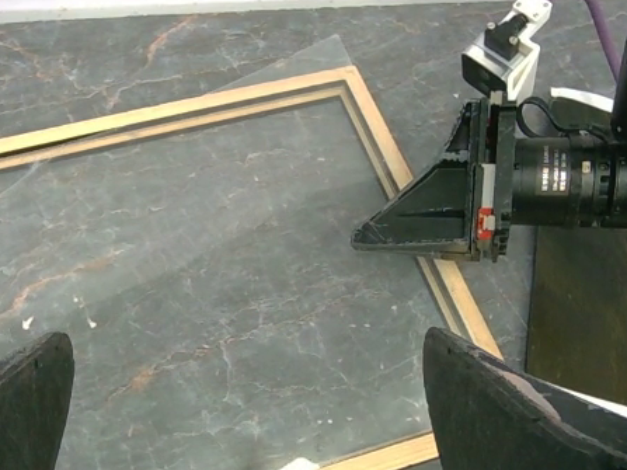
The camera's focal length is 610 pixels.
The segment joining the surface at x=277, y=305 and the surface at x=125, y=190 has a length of 15.9 cm.
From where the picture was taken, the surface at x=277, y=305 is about 45.2 cm away.
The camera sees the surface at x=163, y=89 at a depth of 54.8 cm.
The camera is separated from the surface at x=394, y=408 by 42.3 cm.
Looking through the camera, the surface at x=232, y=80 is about 56.2 cm away.
